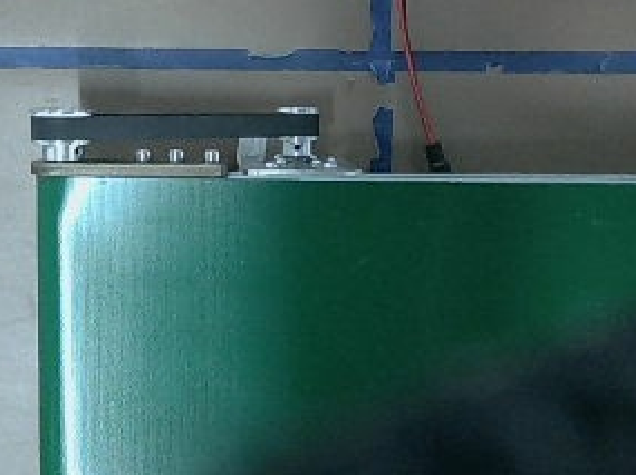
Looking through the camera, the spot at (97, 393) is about 0.428 m away.
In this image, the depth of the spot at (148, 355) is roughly 0.427 m.
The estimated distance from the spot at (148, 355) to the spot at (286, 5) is 0.176 m.
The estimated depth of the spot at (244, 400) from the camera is 0.433 m.
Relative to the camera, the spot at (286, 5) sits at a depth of 0.481 m.
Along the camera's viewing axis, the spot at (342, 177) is 0.425 m out.
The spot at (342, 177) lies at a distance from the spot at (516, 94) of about 0.118 m.
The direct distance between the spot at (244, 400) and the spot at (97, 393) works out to 0.061 m.
